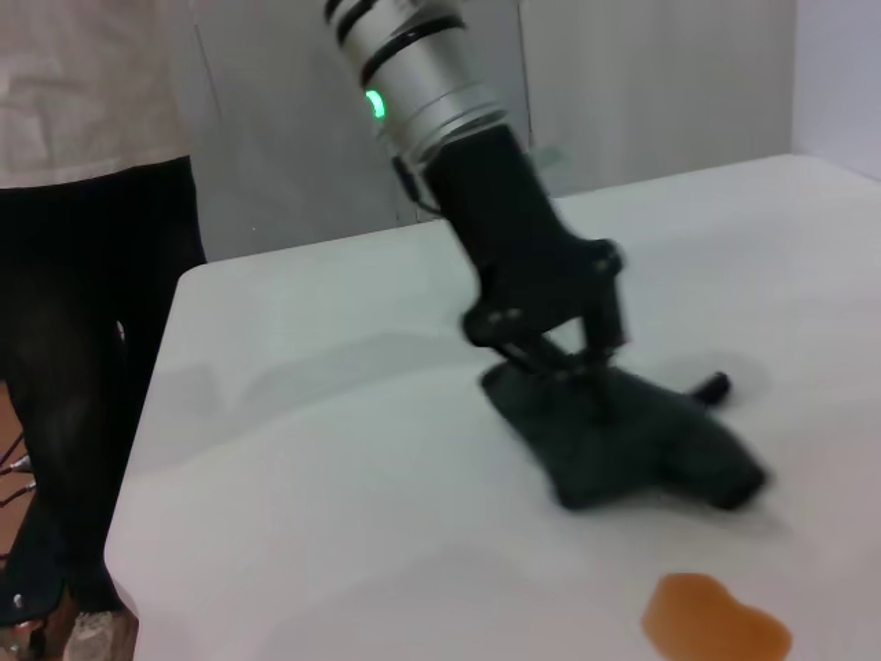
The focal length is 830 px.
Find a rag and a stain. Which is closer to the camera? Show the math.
Rag: pixel (633, 446), depth ~ 37.1 cm
Stain: pixel (716, 617), depth ~ 32.0 cm
Compare the depths: 32.0 < 37.1
Closer to the camera: stain
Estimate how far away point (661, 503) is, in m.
0.38
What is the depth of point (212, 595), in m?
0.36
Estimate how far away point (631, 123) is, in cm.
147.5
